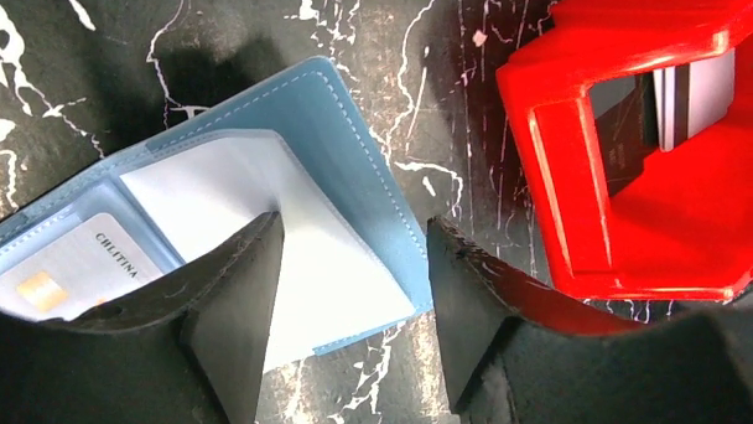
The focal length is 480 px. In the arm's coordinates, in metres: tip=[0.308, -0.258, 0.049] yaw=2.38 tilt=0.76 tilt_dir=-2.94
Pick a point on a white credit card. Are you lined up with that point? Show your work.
White credit card: at (694, 92)
Going straight down, the gripper lands at: (350, 223)
Error right in the image ≈ 0.206 m
Error up in the image ≈ 0.029 m
Image right, in the arm's axes = (cos(yaw), sin(yaw)) = (cos(2.38), sin(2.38)) = (-0.724, 0.690)
Image up, in the arm's axes = (-sin(yaw), cos(yaw)) = (-0.690, -0.724)
Move = error right · image right + error up · image up = 0.206 · (-0.724, 0.690) + 0.029 · (-0.690, -0.724) = (-0.169, 0.121) m
Goal = tip + move = (0.308, -0.258) + (-0.169, 0.121) = (0.139, -0.137) m
Length of the move = √((-0.169)² + 0.121²) = 0.208 m
Lined up (within 0.02 m)? 0.208 ≥ 0.02, so no
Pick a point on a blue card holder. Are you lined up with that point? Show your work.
Blue card holder: at (300, 120)
Going straight down, the gripper lands at: (350, 223)
Error right in the image ≈ -0.017 m
Error up in the image ≈ 0.034 m
Image right, in the arm's axes = (cos(yaw), sin(yaw)) = (cos(2.38), sin(2.38)) = (-0.724, 0.690)
Image up, in the arm's axes = (-sin(yaw), cos(yaw)) = (-0.690, -0.724)
Move = error right · image right + error up · image up = -0.017 · (-0.724, 0.690) + 0.034 · (-0.690, -0.724) = (-0.011, -0.036) m
Goal = tip + move = (0.308, -0.258) + (-0.011, -0.036) = (0.297, -0.294) m
Length of the move = √((-0.011)² + (-0.036)²) = 0.038 m
Lined up (within 0.02 m)? 0.038 ≥ 0.02, so no
